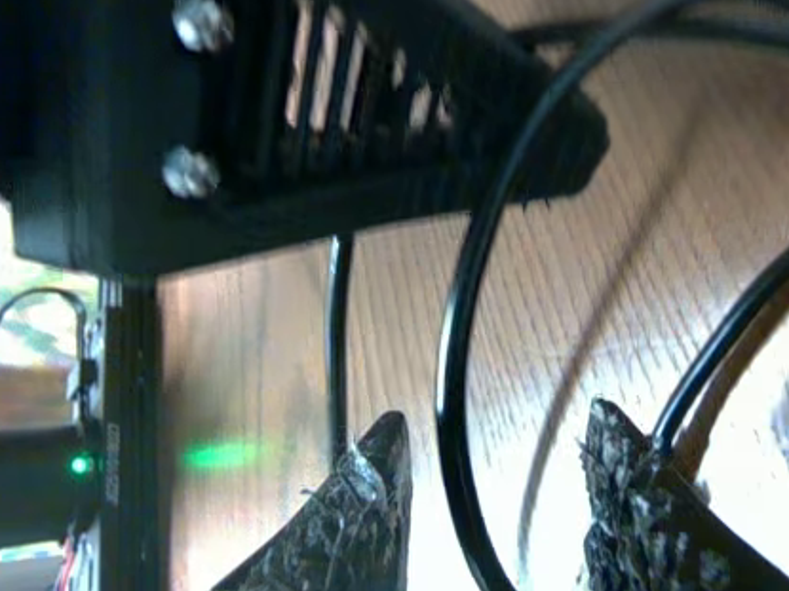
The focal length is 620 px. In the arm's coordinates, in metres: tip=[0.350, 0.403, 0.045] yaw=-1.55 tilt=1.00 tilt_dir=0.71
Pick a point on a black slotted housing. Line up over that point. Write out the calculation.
Black slotted housing: pixel (360, 105)
Where the gripper would land: (655, 463)
Gap right in the image: about 0.000 m
Gap up in the image: about 0.053 m
Image right, in the arm's axes = (cos(yaw), sin(yaw)) = (cos(-1.55), sin(-1.55)) = (0.021, -1.000)
Image up, in the arm's axes = (-sin(yaw), cos(yaw)) = (1.000, 0.021)
Move = gap right * image right + gap up * image up = 0.000 * (0.021, -1.000) + 0.053 * (1.000, 0.021) = (0.053, 0.001) m
Target = tip + move = (0.350, 0.403) + (0.053, 0.001) = (0.403, 0.404) m
Length of the move = sqrt(0.053^2 + 0.001^2) = 0.053 m
Already lined up (within 0.02 m)? 0.053 >= 0.02, so no
